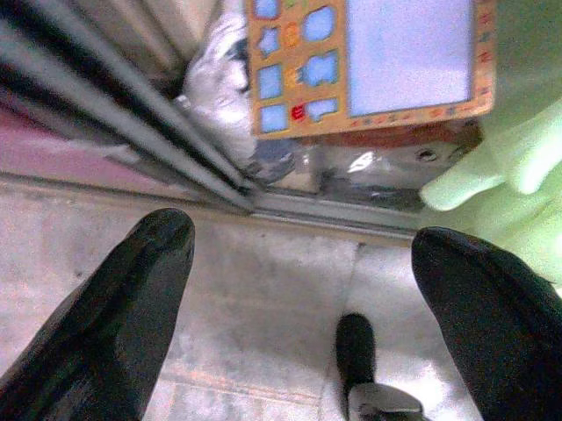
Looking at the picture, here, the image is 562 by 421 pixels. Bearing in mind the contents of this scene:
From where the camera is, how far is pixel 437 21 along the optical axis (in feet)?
0.737

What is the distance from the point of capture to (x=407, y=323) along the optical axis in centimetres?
62.1

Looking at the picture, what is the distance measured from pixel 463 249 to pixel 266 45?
261 millimetres

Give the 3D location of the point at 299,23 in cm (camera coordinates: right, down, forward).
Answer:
(1.2, -14.2, 27.1)

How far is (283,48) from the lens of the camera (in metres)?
0.284

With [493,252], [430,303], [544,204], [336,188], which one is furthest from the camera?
[336,188]

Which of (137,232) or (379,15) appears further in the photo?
(379,15)

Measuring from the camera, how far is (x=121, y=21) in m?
0.295

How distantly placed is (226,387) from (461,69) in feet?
2.070

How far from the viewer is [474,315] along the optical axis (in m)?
0.076

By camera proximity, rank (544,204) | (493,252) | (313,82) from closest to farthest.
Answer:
(493,252), (544,204), (313,82)

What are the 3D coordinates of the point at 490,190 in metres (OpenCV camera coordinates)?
(0.158, -0.015, 0.270)

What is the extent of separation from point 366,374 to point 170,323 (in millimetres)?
568

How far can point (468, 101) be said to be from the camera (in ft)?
0.726

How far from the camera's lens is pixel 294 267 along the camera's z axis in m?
0.648

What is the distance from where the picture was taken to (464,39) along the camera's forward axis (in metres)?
0.219

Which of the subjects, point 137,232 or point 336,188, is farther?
point 336,188

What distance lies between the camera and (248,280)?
2.151ft

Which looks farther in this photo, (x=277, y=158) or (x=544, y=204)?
(x=277, y=158)

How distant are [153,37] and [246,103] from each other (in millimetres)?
103

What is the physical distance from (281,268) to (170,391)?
31.2 centimetres

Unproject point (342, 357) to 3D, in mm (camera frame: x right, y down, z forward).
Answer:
(100, 245, 593)

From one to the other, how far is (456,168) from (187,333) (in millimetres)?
555
